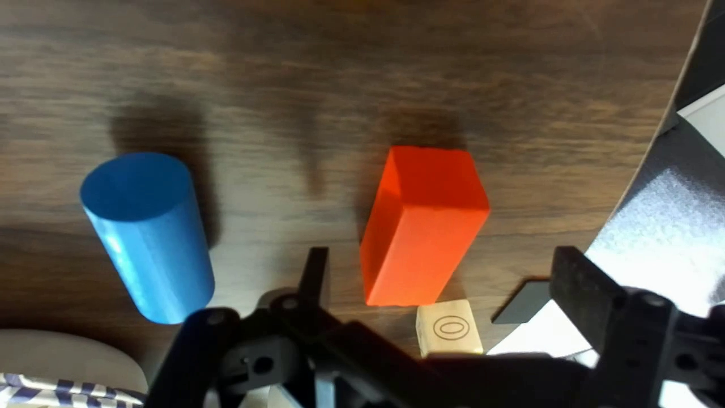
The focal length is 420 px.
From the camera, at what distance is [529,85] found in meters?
0.131

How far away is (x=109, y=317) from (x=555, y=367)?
0.201 meters

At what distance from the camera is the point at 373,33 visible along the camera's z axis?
0.368ft

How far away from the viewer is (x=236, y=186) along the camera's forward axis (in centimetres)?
14.8

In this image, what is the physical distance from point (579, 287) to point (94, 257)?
0.184m

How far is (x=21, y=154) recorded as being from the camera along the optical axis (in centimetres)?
12.8

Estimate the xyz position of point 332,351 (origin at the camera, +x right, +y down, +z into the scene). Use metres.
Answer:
(-0.007, 0.031, 0.089)

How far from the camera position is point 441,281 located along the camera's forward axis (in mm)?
152

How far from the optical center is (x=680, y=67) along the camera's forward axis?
0.433 feet

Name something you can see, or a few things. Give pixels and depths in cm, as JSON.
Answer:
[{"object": "orange block", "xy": [425, 255], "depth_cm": 13.9}, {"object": "round blue block", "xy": [150, 238], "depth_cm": 11.9}]

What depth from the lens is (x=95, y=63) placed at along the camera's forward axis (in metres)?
0.110

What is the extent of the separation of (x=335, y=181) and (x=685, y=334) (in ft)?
0.371

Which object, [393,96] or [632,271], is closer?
[393,96]

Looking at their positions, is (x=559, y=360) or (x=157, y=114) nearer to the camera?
(x=559, y=360)

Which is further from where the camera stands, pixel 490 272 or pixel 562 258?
pixel 490 272

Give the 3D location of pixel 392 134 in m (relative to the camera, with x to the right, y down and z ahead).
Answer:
(0.009, -0.024, 0.139)

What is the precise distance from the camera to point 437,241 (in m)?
0.133
